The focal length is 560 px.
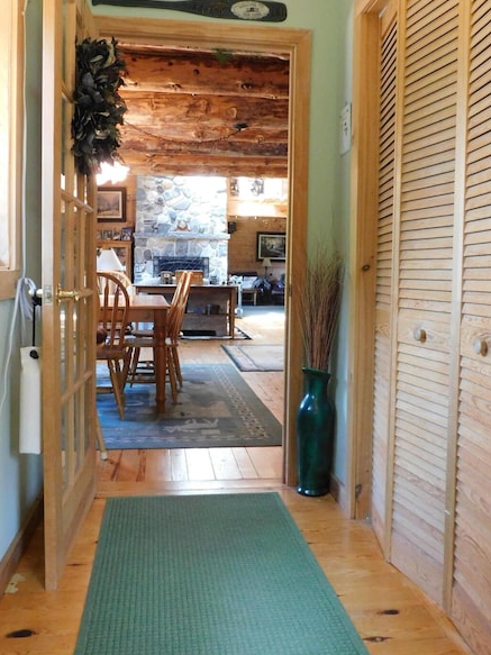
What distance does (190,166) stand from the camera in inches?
338

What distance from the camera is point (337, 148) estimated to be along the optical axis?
2.55 m

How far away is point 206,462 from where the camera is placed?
2.96m

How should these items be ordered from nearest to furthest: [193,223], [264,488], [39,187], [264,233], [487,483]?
1. [487,483]
2. [39,187]
3. [264,488]
4. [193,223]
5. [264,233]

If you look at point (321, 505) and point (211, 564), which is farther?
point (321, 505)

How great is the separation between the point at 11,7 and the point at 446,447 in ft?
6.16

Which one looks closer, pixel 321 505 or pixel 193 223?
pixel 321 505

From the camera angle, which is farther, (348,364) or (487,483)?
(348,364)

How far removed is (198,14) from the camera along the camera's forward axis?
245cm

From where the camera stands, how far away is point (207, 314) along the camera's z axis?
27.3ft

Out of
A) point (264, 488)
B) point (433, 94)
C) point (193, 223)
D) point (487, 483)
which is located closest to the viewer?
point (487, 483)

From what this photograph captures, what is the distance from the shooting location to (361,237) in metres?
2.20

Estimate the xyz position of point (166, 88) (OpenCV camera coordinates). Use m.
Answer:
(-0.77, -2.34, 5.41)

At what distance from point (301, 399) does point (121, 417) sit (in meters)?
1.58

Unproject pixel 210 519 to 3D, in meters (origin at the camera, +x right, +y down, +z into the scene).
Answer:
(-0.14, 0.77, 2.28)

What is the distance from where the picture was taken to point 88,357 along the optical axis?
7.60 ft

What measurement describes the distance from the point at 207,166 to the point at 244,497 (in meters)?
7.00

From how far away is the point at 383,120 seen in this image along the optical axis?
211cm

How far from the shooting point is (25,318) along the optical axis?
1.96 metres

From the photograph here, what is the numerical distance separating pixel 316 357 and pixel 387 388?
0.53 meters

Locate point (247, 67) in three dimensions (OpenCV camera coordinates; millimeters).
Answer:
(21, -2401, 5103)

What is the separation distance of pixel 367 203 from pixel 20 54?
4.36 feet

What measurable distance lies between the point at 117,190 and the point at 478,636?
30.7 feet
